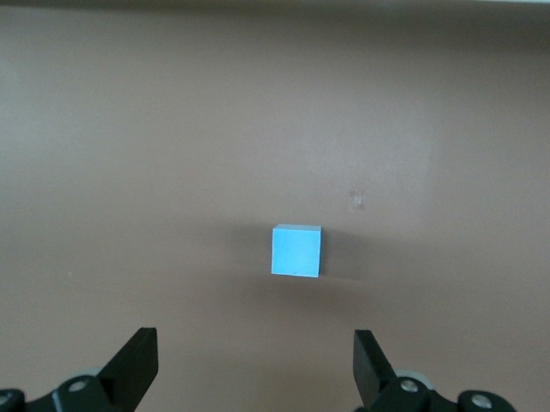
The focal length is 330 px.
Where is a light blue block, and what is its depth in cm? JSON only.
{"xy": [296, 242], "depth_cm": 44.8}
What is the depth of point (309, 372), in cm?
50.5
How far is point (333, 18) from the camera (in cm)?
45.9
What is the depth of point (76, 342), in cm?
55.4
